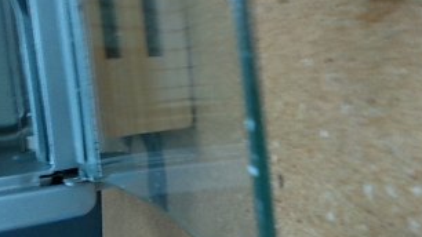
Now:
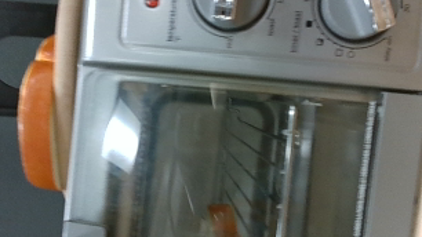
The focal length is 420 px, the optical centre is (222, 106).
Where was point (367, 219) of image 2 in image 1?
out of view
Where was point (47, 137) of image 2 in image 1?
out of view
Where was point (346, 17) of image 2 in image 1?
out of view
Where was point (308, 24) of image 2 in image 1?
out of view
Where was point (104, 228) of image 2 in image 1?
out of view
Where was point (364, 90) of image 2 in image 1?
out of view
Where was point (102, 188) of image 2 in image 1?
out of view
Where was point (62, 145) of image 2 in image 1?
out of view
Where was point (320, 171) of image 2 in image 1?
out of view
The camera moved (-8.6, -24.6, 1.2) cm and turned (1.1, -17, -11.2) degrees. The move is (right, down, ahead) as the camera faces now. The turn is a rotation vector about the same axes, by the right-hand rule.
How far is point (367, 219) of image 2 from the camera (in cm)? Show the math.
Same point in image 1: out of view, so can't triangulate
Depth ≈ 22.0 cm
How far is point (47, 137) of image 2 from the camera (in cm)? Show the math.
Same point in image 1: out of view, so can't triangulate
Depth ≈ 27.3 cm
